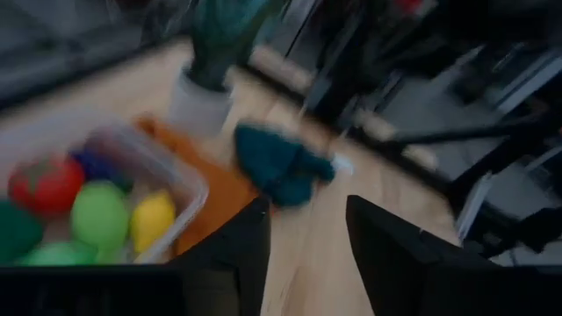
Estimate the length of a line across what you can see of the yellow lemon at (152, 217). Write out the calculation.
Actual size ≈ 5.3 cm
Endpoints: (132, 238), (171, 199)
Size in pixels = √((171 - 132)² + (238 - 199)²) = 55 px
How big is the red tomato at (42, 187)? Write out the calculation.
Actual size ≈ 4.9 cm
Endpoints: (31, 210), (57, 158)
Size in pixels = √((57 - 31)² + (210 - 158)²) = 58 px
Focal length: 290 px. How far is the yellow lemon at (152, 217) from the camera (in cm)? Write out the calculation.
Depth = focal length × actual size / size in pixels = 290 × 5.3 / 55 = 27.9 cm
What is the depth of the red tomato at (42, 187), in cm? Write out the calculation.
Depth = focal length × actual size / size in pixels = 290 × 4.9 / 58 = 24.5 cm
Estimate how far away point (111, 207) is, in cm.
25.9
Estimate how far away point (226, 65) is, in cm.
39.1
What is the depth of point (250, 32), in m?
0.345
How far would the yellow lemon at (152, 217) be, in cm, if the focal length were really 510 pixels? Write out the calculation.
Depth = focal length × actual size / size in pixels = 510 × 5.3 / 55 = 49.1 cm
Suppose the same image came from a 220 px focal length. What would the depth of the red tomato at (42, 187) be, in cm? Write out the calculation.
Depth = focal length × actual size / size in pixels = 220 × 4.9 / 58 = 18.6 cm
